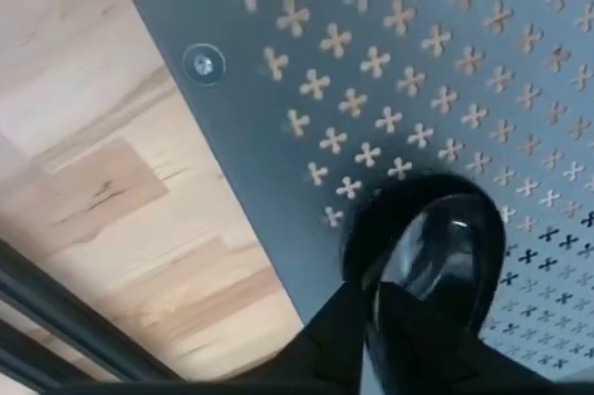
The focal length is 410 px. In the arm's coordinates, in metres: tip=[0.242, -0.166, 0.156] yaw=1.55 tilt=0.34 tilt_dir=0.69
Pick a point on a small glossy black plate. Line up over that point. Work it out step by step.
Small glossy black plate: at (432, 252)
Going straight down, the gripper lands at: (355, 256)
Error right in the picture ~ 0.024 m
Error up in the picture ~ -0.002 m
Picture right, in the arm's axes = (cos(yaw), sin(yaw)) = (cos(1.55), sin(1.55)) = (0.021, 1.000)
Picture up, in the arm's axes = (-sin(yaw), cos(yaw)) = (-1.000, 0.021)
Move = error right * picture right + error up * picture up = 0.024 * (0.021, 1.000) + (-0.002) * (-1.000, 0.021) = (0.003, 0.024) m
Target = tip + move = (0.242, -0.166) + (0.003, 0.024) = (0.245, -0.142) m
Length of the move = sqrt(0.003**2 + 0.024**2) = 0.024 m
Already lined up (within 0.02 m)? 0.024 >= 0.02, so no
